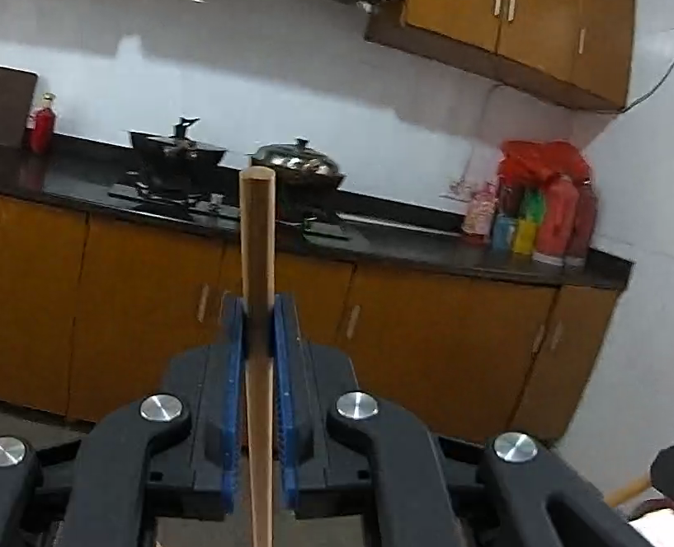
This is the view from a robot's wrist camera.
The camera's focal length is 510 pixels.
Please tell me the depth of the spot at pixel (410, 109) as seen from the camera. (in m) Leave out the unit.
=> 1.959
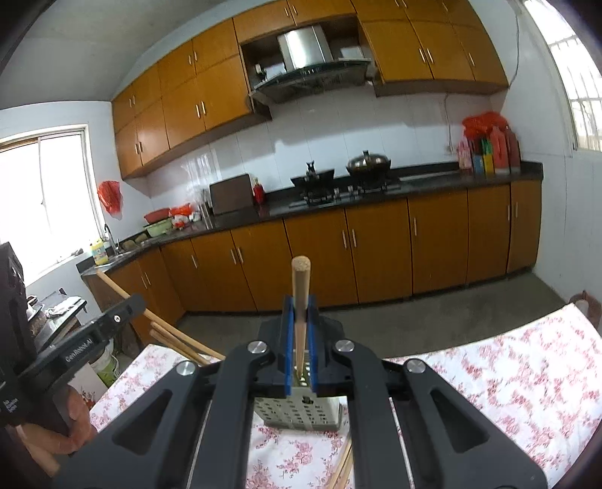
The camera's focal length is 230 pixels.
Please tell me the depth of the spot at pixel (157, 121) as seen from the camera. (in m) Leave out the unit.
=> 1.514
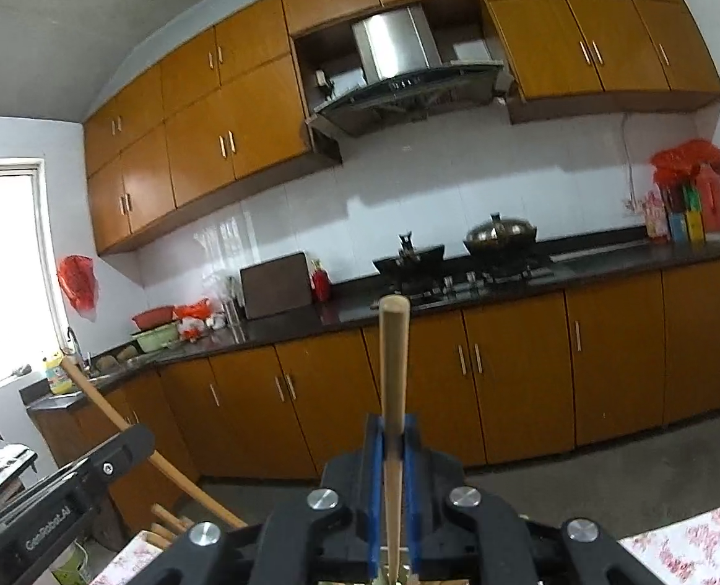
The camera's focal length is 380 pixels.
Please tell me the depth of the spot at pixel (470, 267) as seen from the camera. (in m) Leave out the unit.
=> 1.617
